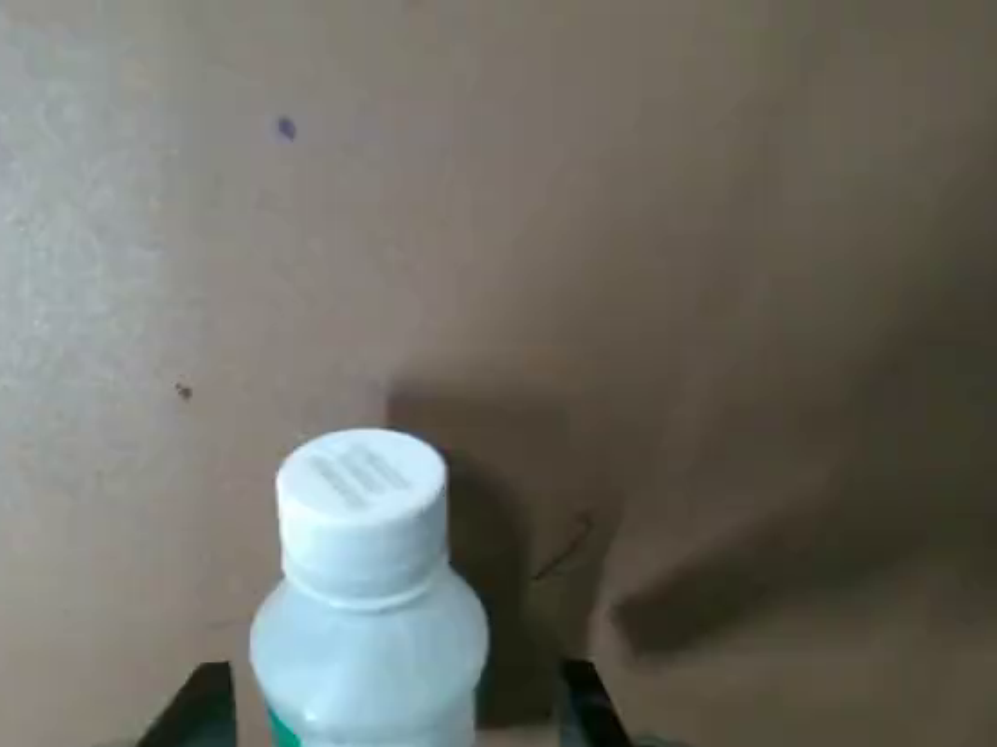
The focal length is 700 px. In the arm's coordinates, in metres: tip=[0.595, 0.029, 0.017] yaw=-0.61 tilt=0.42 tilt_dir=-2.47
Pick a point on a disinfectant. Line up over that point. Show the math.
Disinfectant: at (362, 630)
Going straight down, the gripper lands at: (401, 679)
Offset right in the image ≈ -0.001 m
Offset up in the image ≈ 0.038 m
Image right, in the arm's axes = (cos(yaw), sin(yaw)) = (cos(-0.61), sin(-0.61)) = (0.820, -0.573)
Image up, in the arm's axes = (-sin(yaw), cos(yaw)) = (0.573, 0.820)
Move = offset right × image right + offset up × image up = -0.001 × (0.820, -0.573) + 0.038 × (0.573, 0.820) = (0.021, 0.032) m
Target = tip + move = (0.595, 0.029) + (0.021, 0.032) = (0.616, 0.061) m
Distance to move = √(0.021² + 0.032²) = 0.038 m
Lined up to begin with (within 0.02 m)? 0.038 ≥ 0.02, so no
